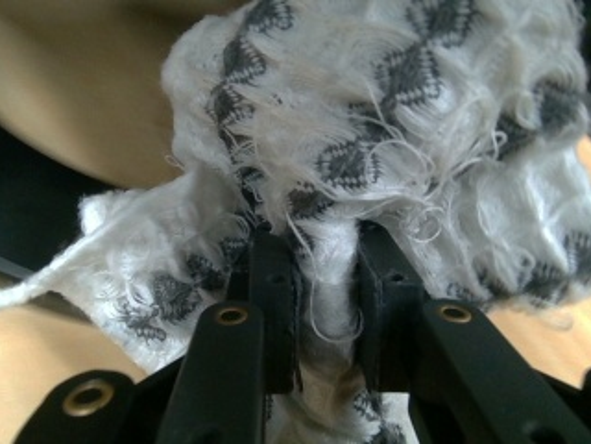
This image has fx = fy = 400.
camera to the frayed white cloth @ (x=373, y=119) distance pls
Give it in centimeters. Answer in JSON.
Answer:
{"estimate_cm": 8.3}
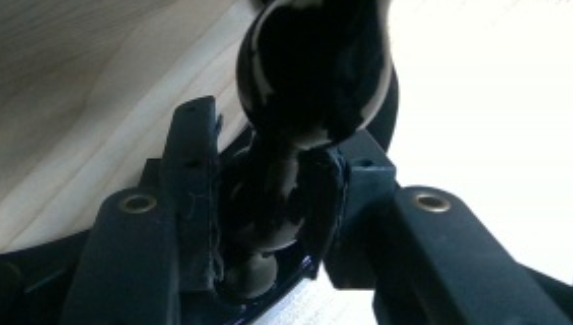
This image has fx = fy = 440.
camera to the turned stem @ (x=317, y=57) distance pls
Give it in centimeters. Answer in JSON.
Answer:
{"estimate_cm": 6.4}
